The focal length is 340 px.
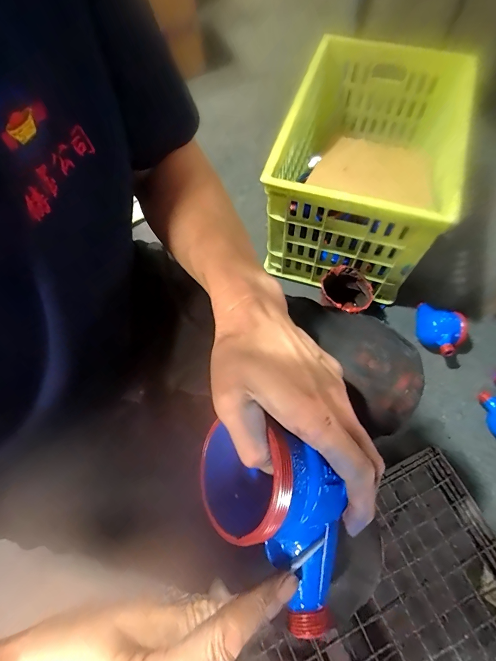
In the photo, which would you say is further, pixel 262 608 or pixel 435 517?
pixel 435 517

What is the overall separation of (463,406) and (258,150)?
3.117 feet

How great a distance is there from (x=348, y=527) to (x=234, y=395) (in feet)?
0.365

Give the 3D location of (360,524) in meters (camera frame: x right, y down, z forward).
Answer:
(0.069, 0.119, 0.207)

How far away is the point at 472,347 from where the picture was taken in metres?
0.791

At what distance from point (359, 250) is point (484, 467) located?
0.496 metres

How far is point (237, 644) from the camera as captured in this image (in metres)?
0.167

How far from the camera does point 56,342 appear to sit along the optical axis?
0.217 meters

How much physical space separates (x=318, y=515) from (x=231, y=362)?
107 millimetres

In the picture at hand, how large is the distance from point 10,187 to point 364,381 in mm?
272

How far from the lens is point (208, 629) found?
0.549 ft

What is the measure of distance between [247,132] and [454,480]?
3.756 ft

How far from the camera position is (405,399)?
293 mm

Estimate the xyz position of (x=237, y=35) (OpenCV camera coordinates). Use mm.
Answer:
(-36, -1049, 1205)

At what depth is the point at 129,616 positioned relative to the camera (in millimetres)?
182

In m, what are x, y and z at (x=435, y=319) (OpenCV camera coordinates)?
(0.410, -0.023, 0.741)

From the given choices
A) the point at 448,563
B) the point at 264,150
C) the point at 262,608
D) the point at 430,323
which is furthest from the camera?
the point at 264,150

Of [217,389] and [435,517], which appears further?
[435,517]

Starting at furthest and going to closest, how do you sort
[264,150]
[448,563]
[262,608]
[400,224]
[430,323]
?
[264,150] > [430,323] > [400,224] > [448,563] > [262,608]

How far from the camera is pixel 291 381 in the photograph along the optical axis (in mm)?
201

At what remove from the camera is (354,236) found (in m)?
0.679

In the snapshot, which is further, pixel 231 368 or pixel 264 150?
pixel 264 150

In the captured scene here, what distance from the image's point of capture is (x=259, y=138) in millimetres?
1100
